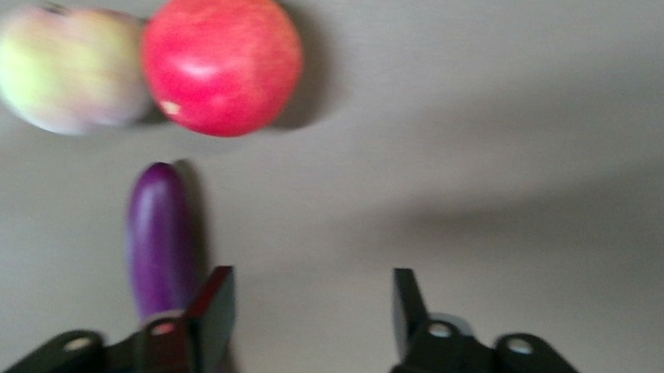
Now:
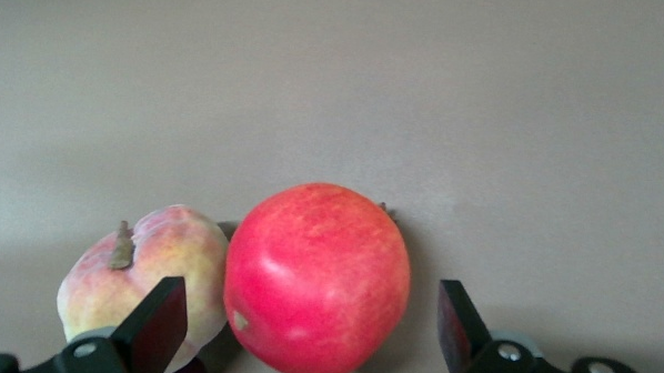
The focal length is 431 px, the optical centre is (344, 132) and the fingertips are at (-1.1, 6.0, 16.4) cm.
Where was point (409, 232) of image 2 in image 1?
[297, 11]
